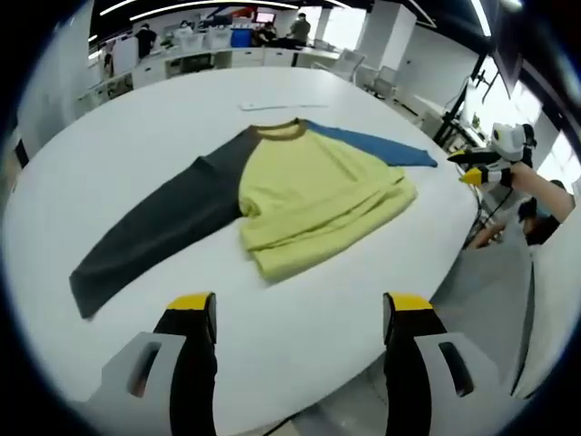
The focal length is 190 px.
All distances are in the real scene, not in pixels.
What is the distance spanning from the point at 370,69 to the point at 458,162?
354.9 cm

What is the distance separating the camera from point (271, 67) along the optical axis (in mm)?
847

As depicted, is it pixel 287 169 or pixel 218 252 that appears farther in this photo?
pixel 287 169

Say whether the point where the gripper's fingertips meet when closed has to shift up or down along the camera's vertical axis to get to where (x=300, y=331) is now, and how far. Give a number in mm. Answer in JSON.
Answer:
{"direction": "down", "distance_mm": 76}

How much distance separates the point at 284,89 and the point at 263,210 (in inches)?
22.53

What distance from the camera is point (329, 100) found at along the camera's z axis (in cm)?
61.3

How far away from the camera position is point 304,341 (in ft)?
0.570

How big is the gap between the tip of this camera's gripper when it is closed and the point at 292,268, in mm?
97

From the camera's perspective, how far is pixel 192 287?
0.183m

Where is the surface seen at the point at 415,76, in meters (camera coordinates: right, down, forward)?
(2.808, -3.293, 3.100)

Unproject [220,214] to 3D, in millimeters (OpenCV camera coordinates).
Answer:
(-104, 1, 242)

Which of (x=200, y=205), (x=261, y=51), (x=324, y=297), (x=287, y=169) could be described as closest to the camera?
(x=324, y=297)

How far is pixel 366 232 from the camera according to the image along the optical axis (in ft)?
0.903

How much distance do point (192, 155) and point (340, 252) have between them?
0.304 metres

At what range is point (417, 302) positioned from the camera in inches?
3.43

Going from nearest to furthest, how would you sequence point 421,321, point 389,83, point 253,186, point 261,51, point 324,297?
point 421,321 → point 324,297 → point 253,186 → point 261,51 → point 389,83

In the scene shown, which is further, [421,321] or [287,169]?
[287,169]

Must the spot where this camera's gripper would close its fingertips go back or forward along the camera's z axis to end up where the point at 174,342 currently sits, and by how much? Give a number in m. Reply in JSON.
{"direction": "back", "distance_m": 0.072}

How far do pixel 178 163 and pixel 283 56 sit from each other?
242.8 centimetres

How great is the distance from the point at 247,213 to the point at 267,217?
2.9cm

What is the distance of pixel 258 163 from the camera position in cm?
31.7

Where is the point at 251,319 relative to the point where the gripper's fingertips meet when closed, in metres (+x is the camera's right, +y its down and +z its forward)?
(-0.048, 0.061, 0.054)

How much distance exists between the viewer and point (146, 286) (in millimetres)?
165

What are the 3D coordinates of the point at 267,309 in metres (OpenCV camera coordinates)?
(-0.034, 0.103, 0.189)

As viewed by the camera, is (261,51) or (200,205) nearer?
(200,205)

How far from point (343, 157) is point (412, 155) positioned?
10.64 inches

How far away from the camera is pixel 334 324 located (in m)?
0.191
